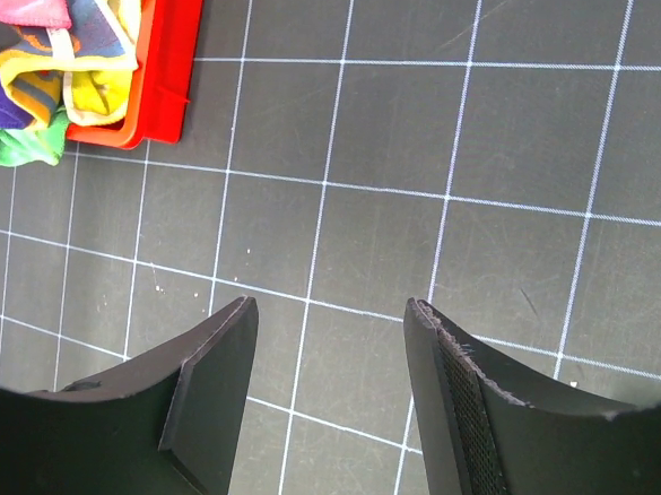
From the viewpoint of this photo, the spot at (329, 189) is 39.9 cm away.
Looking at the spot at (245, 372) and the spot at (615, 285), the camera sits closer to the spot at (245, 372).
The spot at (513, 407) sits 6.0 cm from the camera.
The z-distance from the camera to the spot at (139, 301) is 48.2 cm.
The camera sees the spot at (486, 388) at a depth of 7.4 cm.
